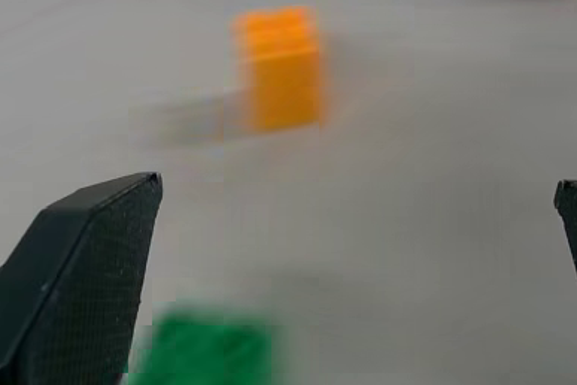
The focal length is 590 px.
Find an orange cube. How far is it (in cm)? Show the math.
Position in the image: (281, 47)
Edge pixels: (277, 10), (288, 128)
Span in pixels = √((288 - 277)² + (128 - 10)²) = 119 px
True span ≈ 5.1 cm
Distance = focal length × true span / span in pixels = 590 × 5.1 / 119 = 25.3 cm
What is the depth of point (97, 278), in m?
0.07
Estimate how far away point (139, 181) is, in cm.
9.3
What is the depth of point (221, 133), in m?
0.27
